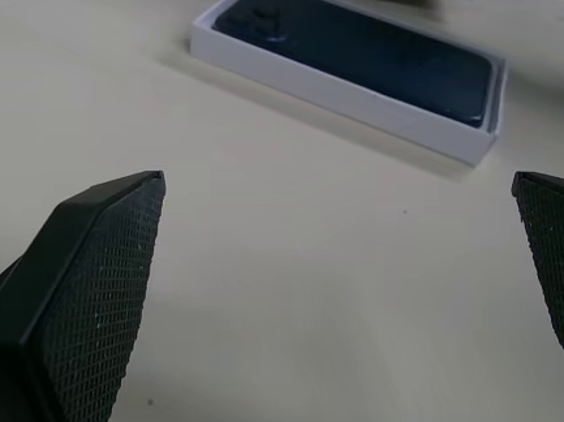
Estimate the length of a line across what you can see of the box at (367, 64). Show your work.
Physical size ~ 17.2 cm
Edges: (214, 5), (502, 117)
Size in pixels = sqrt((502 - 214)**2 + (117 - 5)**2) = 309 px
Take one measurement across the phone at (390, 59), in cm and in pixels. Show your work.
Physical size ~ 15.6 cm
Edges: (233, 5), (488, 94)
Size in pixels = sqrt((488 - 233)**2 + (94 - 5)**2) = 270 px
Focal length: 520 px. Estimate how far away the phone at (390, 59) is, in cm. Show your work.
Depth = focal length * physical size / size in pixels = 520 * 15.6 / 270 = 30.0 cm
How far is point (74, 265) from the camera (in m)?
0.065
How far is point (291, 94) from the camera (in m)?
0.283
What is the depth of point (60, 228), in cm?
7.1
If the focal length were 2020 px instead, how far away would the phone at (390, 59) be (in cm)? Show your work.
Depth = focal length * physical size / size in pixels = 2020 * 15.6 / 270 = 116.7 cm
